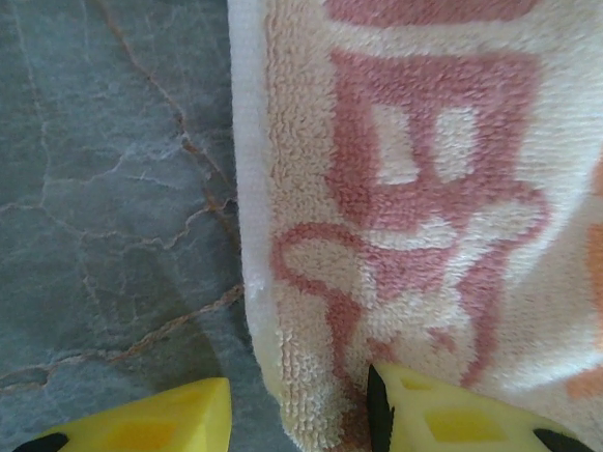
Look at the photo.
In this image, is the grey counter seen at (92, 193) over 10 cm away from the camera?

no

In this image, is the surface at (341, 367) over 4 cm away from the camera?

yes

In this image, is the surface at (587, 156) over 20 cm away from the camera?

no

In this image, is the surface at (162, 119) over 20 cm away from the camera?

no

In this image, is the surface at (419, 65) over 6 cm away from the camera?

yes

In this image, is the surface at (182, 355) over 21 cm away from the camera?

no

